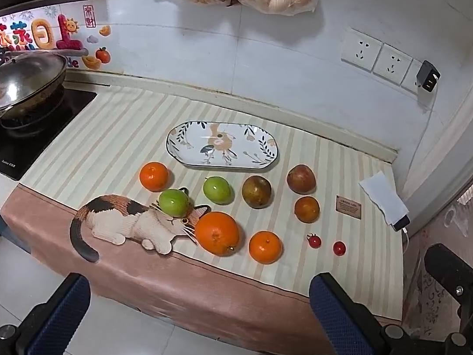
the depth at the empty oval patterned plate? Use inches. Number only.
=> 25.0
